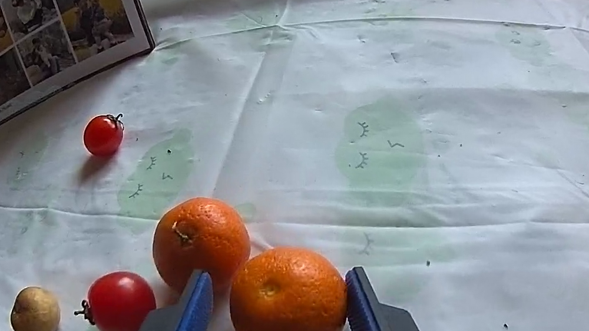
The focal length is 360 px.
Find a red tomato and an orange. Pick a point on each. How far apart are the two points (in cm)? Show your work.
Red tomato: pixel (119, 302), depth ~ 12.6 cm
Orange: pixel (289, 294), depth ~ 10.3 cm
Offset across the image ~ 6.6 cm
Depth offset = 12.6 - 10.3 = 2.3 cm
Distance = sqrt(offset across the image**2 + depth offset**2) = sqrt(6.6**2 + 2.3**2) = 7.0 cm
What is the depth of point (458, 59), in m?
0.206
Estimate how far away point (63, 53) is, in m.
0.306
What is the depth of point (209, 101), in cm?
23.3
